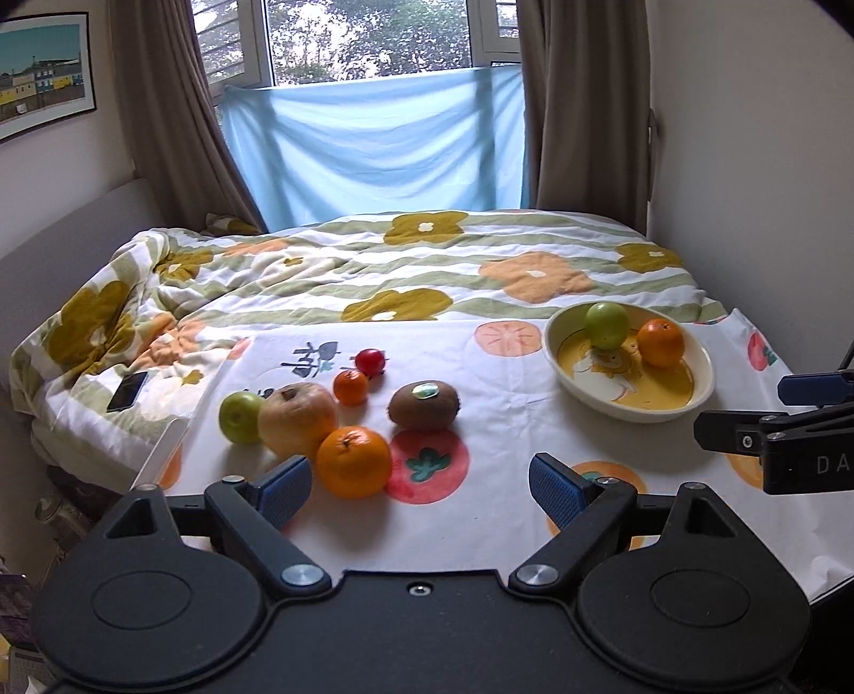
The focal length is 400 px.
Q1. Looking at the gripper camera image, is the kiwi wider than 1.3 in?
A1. yes

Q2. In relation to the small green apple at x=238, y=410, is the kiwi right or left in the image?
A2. right

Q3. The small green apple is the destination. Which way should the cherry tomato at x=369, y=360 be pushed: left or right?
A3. left

